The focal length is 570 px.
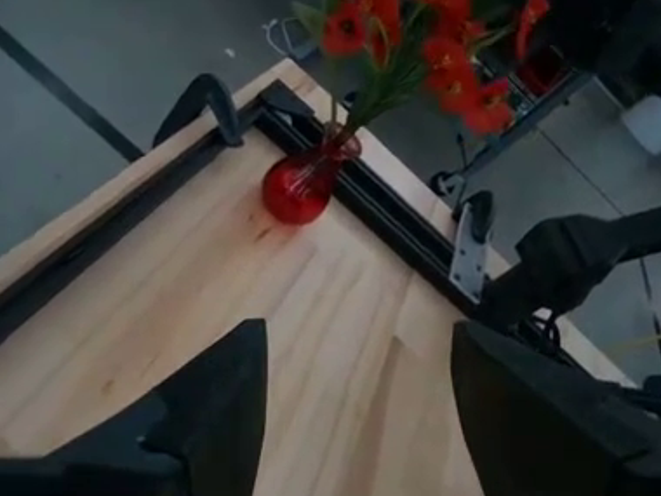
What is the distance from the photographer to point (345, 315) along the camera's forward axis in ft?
1.782

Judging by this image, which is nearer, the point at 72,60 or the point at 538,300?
the point at 538,300

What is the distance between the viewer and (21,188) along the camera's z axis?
4.583 ft

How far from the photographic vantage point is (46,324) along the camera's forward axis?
0.354m

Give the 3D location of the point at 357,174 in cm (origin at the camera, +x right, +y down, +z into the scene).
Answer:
(3.2, -8.9, 68.9)

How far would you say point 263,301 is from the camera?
19.15 inches

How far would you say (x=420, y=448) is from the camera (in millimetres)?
505

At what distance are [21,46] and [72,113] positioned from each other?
0.908 feet

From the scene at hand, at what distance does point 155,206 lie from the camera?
46.8 centimetres

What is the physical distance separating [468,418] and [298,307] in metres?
0.416

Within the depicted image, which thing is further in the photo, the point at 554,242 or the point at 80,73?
the point at 80,73

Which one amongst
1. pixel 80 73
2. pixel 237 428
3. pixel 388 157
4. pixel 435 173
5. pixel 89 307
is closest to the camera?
pixel 237 428

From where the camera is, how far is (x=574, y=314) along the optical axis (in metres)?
3.120

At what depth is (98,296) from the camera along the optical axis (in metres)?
0.389

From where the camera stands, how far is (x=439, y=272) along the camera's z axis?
66.7 cm

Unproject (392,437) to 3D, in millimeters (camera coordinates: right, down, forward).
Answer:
(54, 166, 491)

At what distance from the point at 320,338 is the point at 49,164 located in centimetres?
127.9

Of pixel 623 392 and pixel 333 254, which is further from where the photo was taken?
pixel 623 392

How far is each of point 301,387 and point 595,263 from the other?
1.125 feet

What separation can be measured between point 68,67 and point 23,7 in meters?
0.263

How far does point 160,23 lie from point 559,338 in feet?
6.772

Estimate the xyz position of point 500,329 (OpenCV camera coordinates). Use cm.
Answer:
(20.4, 9.9, 68.1)

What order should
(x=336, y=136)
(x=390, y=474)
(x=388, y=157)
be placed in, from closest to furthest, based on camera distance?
(x=390, y=474), (x=336, y=136), (x=388, y=157)
